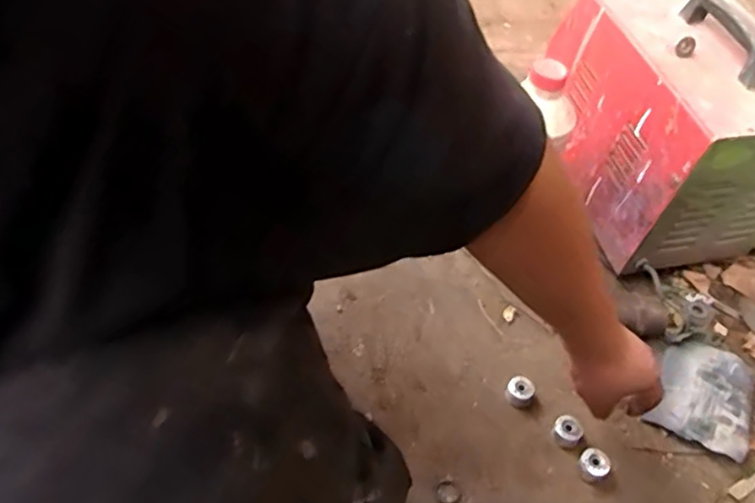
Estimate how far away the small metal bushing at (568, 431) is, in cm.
68.5
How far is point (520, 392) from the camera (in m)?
0.705
